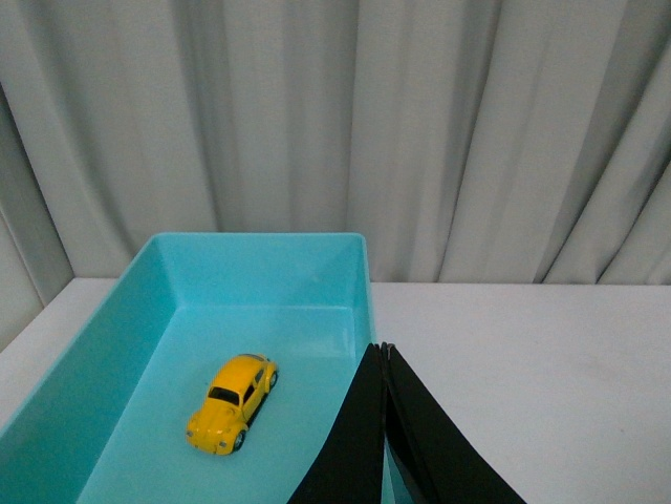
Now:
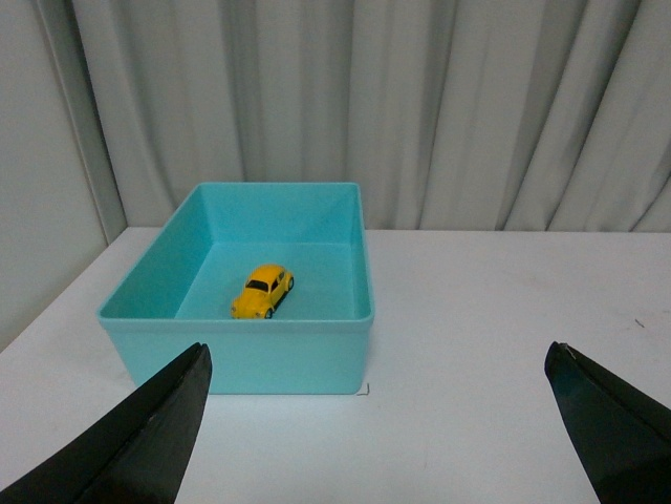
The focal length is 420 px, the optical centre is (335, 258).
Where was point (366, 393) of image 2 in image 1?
hidden
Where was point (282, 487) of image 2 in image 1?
out of view
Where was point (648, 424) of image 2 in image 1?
on the gripper
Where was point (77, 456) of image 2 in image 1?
on the gripper
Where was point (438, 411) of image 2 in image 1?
hidden
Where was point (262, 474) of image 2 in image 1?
out of view
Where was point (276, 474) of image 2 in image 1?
out of view
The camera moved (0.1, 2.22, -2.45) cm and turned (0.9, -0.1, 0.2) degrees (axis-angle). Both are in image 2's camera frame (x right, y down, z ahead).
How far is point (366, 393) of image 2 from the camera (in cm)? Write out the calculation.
Same point in image 1: hidden, so can't triangulate
Depth by eye ≈ 41.8 cm
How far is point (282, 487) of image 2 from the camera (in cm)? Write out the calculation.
Same point in image 1: out of view, so can't triangulate
Depth by eye ≈ 33.4 cm
